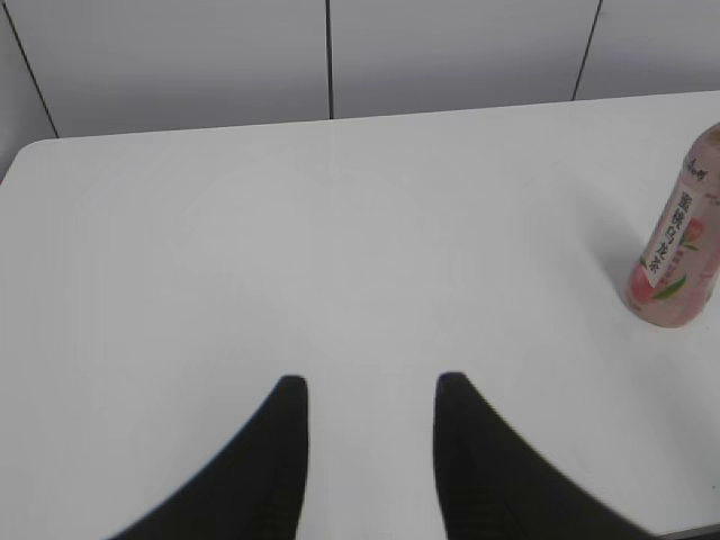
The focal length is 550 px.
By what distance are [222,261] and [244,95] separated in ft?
0.86

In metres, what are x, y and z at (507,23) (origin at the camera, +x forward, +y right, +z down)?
(0.627, 0.164, -0.262)

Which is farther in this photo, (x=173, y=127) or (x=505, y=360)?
(x=173, y=127)

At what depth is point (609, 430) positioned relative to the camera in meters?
0.35

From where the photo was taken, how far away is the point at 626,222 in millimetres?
491

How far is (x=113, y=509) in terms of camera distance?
314mm

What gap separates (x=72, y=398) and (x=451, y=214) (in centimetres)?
32.9

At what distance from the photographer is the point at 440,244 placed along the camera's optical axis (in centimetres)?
46.9

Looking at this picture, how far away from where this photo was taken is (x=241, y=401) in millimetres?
363

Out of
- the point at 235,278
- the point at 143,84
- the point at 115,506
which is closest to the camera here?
the point at 115,506

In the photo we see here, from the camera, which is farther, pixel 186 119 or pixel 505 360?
pixel 186 119

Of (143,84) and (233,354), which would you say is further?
(143,84)

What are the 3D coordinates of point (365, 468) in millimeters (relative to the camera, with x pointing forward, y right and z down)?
(330, 1, 127)

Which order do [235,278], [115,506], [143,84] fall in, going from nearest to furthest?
[115,506] < [235,278] < [143,84]

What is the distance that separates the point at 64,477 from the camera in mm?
326

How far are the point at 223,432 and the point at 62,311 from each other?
0.17 meters

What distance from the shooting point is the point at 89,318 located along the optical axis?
40.9cm

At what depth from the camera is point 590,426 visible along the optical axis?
0.35 meters

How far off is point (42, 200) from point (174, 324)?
8.24 inches

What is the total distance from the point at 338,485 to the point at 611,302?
247mm

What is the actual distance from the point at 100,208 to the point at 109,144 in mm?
107

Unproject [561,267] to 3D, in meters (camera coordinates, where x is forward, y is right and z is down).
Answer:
(0.450, 0.162, 0.010)

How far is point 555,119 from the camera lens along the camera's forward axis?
62.0 centimetres
